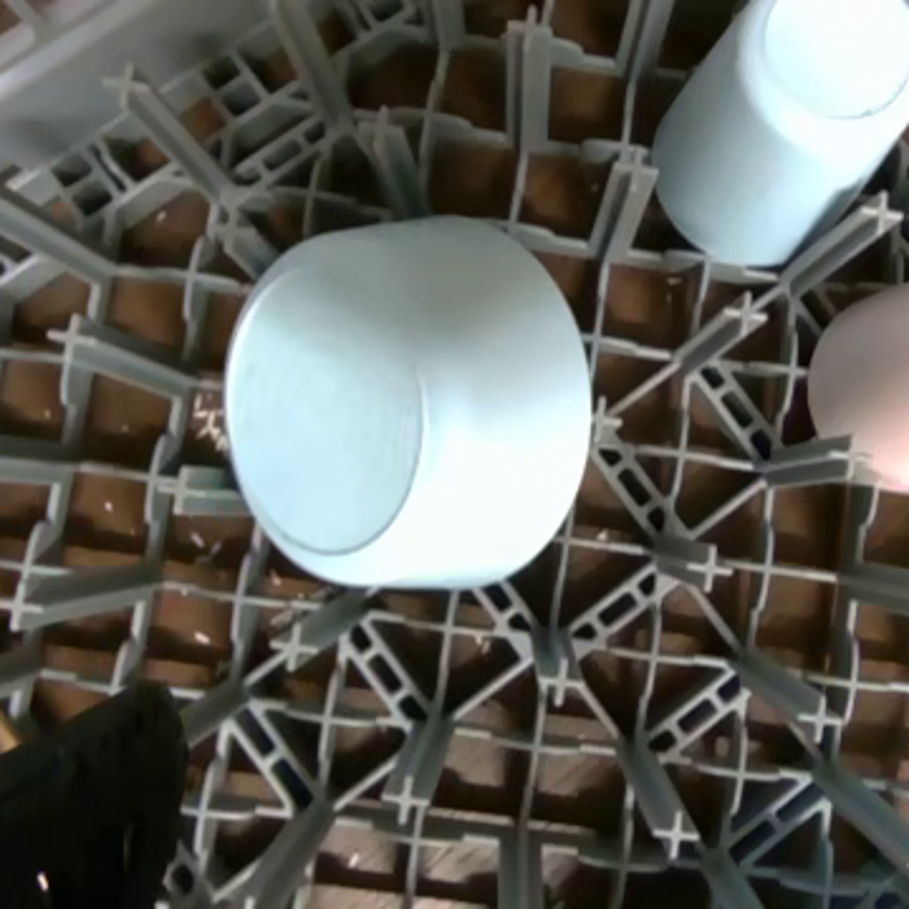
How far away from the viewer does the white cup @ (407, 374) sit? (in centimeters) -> 20.7
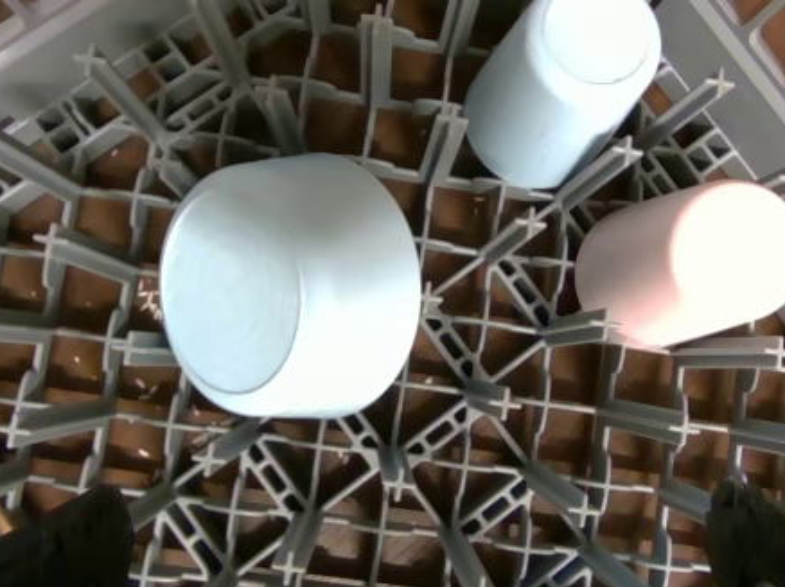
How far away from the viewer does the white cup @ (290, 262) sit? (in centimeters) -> 20.6
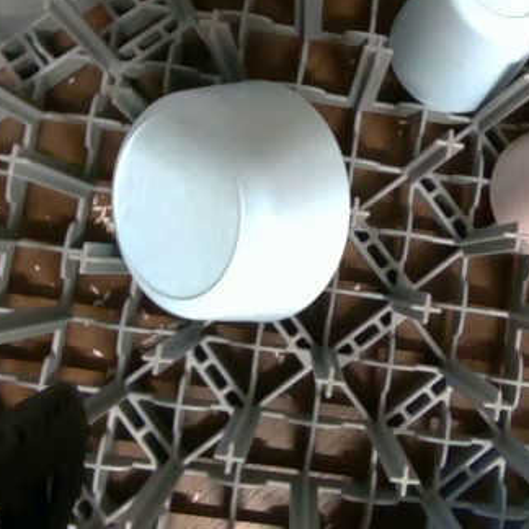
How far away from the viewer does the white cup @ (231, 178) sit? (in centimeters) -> 20.6
